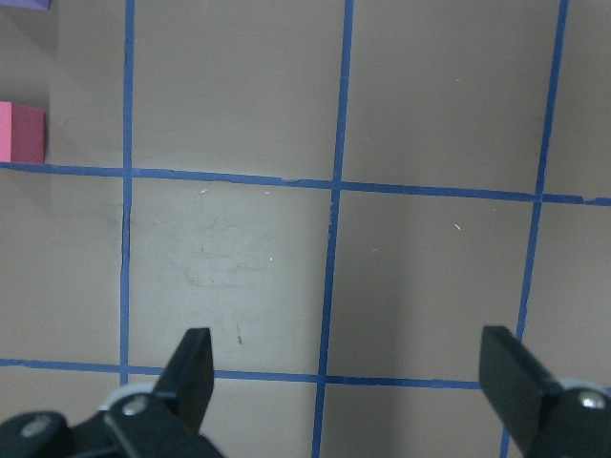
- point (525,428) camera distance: 11 centimetres
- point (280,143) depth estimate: 51 centimetres
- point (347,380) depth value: 55 centimetres
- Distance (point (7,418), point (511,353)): 63 centimetres
